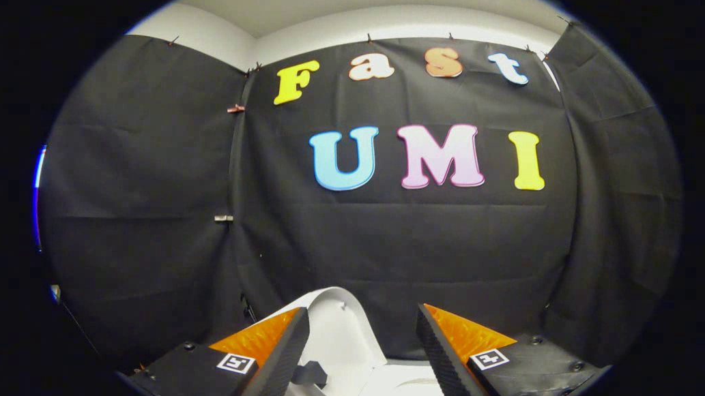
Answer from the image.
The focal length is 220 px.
- Range to the spot at pixel 480,260, in mm?
= 757
- How far does the camera sit from the spot at pixel 502,81, in mm?
= 848
- I need the actual distance from the spot at pixel 502,81 to the spot at pixel 268,224, not the on-screen one. (Unit: mm)
= 1535
- What distance separates the spot at pixel 253,63 from the camera, in mm?
= 1530
